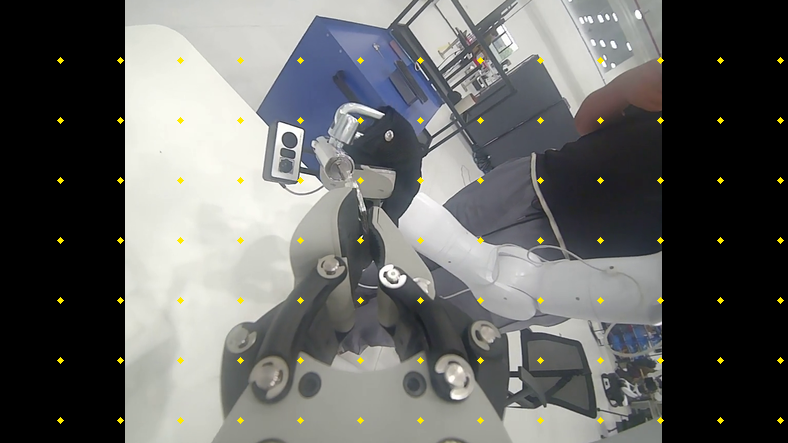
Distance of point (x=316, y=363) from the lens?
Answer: Its depth is about 2.5in.
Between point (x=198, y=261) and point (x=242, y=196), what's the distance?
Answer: My estimate is 5.5in.
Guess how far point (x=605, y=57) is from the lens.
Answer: Point (x=605, y=57) sits about 177.1in away.
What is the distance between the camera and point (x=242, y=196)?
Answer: 16.9in or so.
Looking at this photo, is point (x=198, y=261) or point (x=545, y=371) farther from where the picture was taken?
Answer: Point (x=545, y=371) is further.
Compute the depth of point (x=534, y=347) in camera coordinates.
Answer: It's about 59.2in away.
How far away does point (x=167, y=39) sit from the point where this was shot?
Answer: 16.5in from the camera.
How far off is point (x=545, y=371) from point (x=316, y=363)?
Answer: Just about 67.2in.
